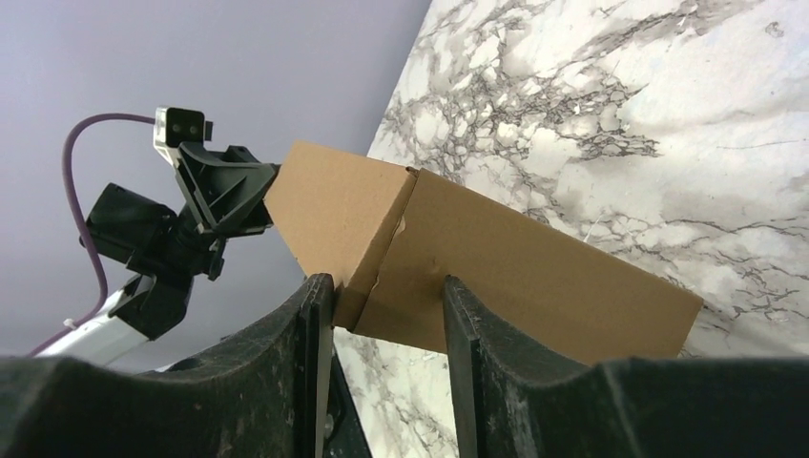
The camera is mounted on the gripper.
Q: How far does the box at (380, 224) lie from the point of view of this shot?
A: 140 mm
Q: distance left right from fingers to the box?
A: left: 4 mm
